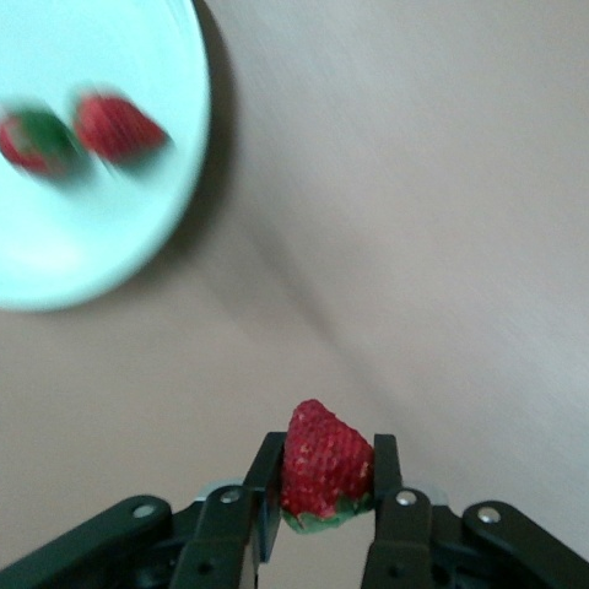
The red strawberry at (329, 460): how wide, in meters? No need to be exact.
0.03
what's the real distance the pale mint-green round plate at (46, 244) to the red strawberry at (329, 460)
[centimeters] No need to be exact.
20
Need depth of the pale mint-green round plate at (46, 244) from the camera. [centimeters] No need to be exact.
24
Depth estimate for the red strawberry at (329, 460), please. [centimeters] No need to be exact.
14
